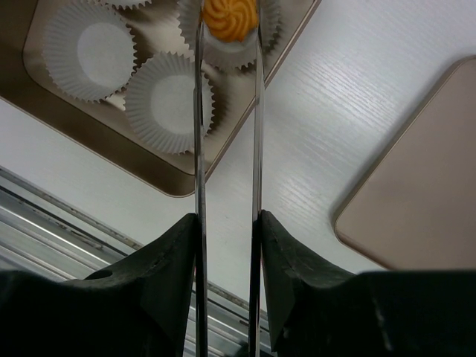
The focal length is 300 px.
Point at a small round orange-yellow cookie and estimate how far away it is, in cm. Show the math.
Location: (230, 18)
Endpoints: (204, 21), (257, 21)
Span in pixels = 257 - 204 = 53 px
True span ≈ 3.7 cm
Distance = focal length × true span / span in pixels = 300 × 3.7 / 53 = 20.9 cm
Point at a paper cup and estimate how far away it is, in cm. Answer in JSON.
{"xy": [88, 44], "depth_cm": 22.6}
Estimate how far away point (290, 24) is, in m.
0.22
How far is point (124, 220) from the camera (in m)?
0.29
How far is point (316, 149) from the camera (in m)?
0.25
